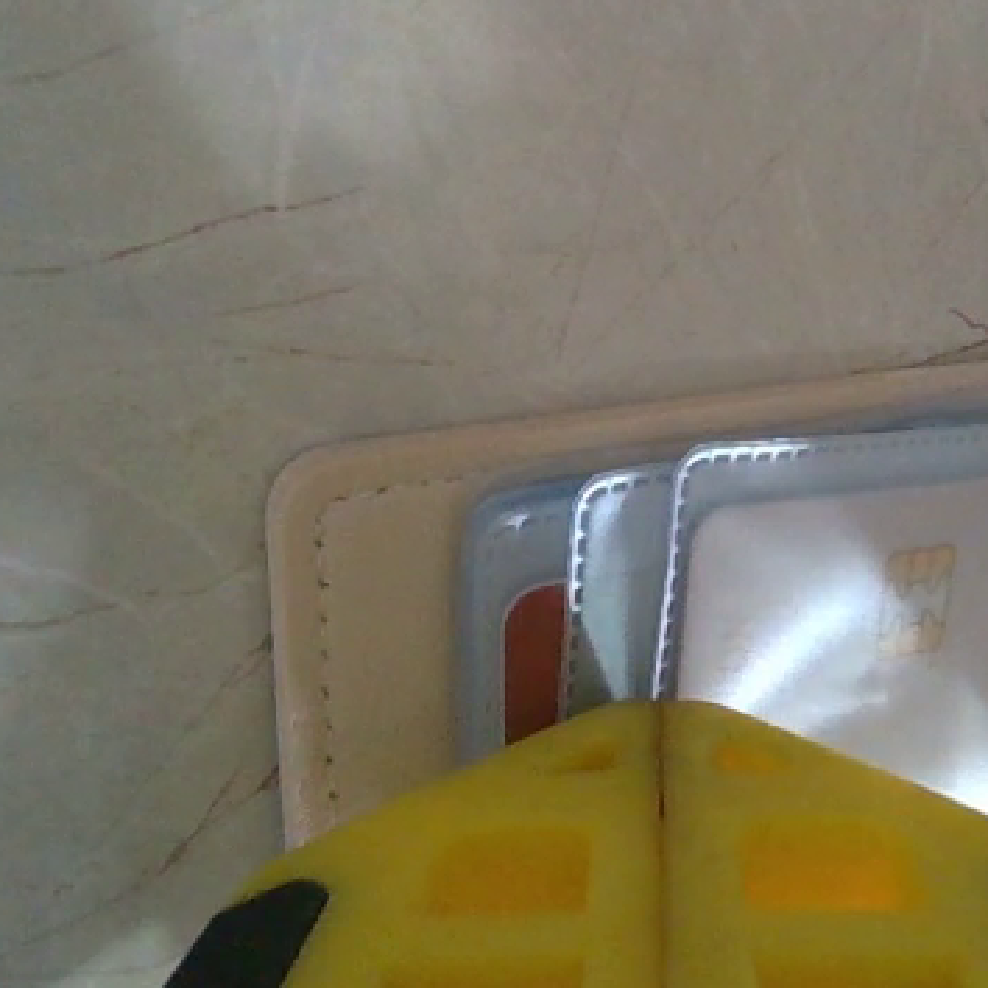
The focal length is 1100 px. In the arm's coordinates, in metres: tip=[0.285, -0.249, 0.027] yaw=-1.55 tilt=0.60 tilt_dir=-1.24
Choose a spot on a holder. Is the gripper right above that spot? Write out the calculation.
Holder: pixel (375, 570)
Where the gripper would land: (599, 706)
Error right in the picture ≈ -0.020 m
Error up in the picture ≈ 0.019 m
Picture right, in the arm's axes = (cos(yaw), sin(yaw)) = (cos(-1.55), sin(-1.55)) = (0.021, -1.000)
Picture up, in the arm's axes = (-sin(yaw), cos(yaw)) = (1.000, 0.021)
Move = error right × picture right + error up × picture up = -0.020 × (0.021, -1.000) + 0.019 × (1.000, 0.021) = (0.019, 0.020) m
Goal = tip + move = (0.285, -0.249) + (0.019, 0.020) = (0.304, -0.229) m
Distance to move = √(0.019² + 0.020²) = 0.028 m
Lined up (within 0.02 m)? 0.028 ≥ 0.02, so no
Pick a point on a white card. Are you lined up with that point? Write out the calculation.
White card: pixel (891, 612)
Where the gripper would land: (599, 706)
Error right in the picture ≈ 0.030 m
Error up in the picture ≈ 0.003 m
Picture right, in the arm's axes = (cos(yaw), sin(yaw)) = (cos(-1.55), sin(-1.55)) = (0.021, -1.000)
Picture up, in the arm's axes = (-sin(yaw), cos(yaw)) = (1.000, 0.021)
Move = error right × picture right + error up × picture up = 0.030 × (0.021, -1.000) + 0.003 × (1.000, 0.021) = (0.004, -0.030) m
Goal = tip + move = (0.285, -0.249) + (0.004, -0.030) = (0.289, -0.279) m
Distance to move = √(0.004² + (-0.030)²) = 0.030 m
Lined up (within 0.02 m)? 0.030 ≥ 0.02, so no
